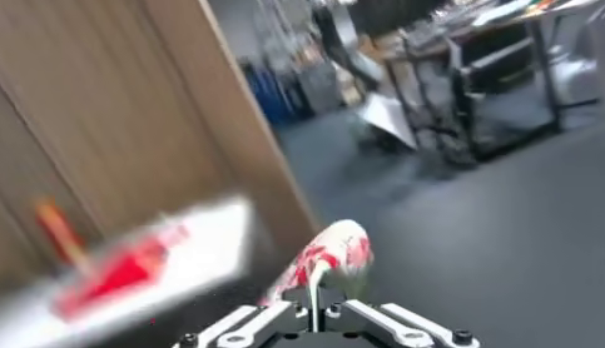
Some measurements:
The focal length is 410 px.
Pixel (451, 56) appears at a camera distance of 2.12 m.
Pixel (451, 56) lies at a distance from pixel (367, 94) of about 2.11 m.
In camera coordinates, pixel (496, 44) has a depth of 3.73 m.
The estimated distance from pixel (33, 194) to pixel (551, 88) is 2.50 m.
The camera sees pixel (33, 194) at a depth of 1.40 m.
